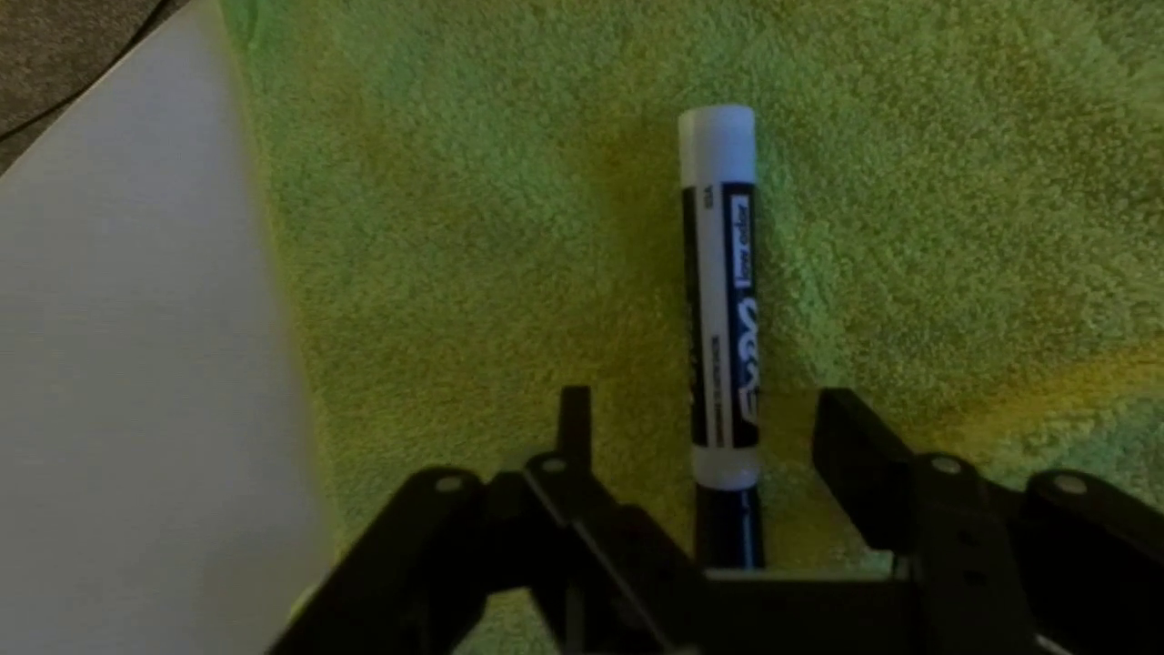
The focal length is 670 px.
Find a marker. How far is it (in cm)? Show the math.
Pixel: (724, 308)
Edges: (690, 339), (757, 337)
Size in pixels = sqrt((757 - 690)^2 + (339 - 337)^2) = 67 px
Physical size: about 1.7 cm
Depth = focal length * physical size / size in pixels = 670 * 1.7 / 67 = 17.0 cm
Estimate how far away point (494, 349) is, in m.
0.204
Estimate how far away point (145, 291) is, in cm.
23.8
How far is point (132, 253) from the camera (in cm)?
23.7
